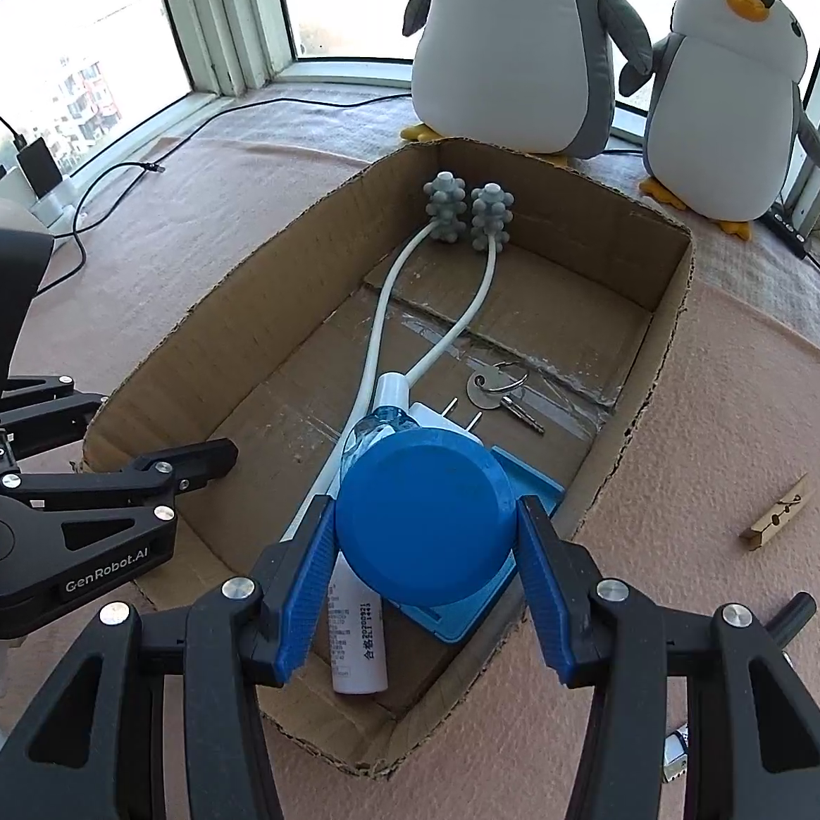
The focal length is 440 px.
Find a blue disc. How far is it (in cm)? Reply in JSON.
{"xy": [427, 506], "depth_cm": 11.0}
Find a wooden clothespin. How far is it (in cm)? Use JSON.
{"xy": [792, 503], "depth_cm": 15.6}
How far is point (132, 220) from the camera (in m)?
0.329
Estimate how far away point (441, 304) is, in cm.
23.1
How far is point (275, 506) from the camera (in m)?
0.182
